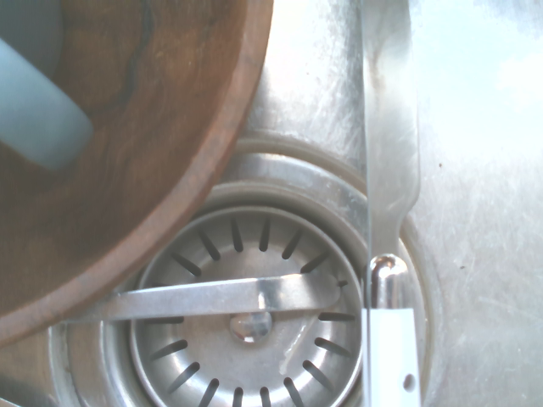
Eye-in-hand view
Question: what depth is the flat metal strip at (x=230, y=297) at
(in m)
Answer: 0.152 metres

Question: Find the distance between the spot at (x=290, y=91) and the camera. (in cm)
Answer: 16.9 centimetres

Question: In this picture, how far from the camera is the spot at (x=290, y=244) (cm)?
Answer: 17.1 centimetres

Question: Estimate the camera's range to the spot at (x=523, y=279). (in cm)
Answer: 16.5 centimetres

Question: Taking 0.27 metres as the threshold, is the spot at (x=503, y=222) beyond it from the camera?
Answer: no

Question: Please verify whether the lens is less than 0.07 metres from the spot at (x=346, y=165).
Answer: no

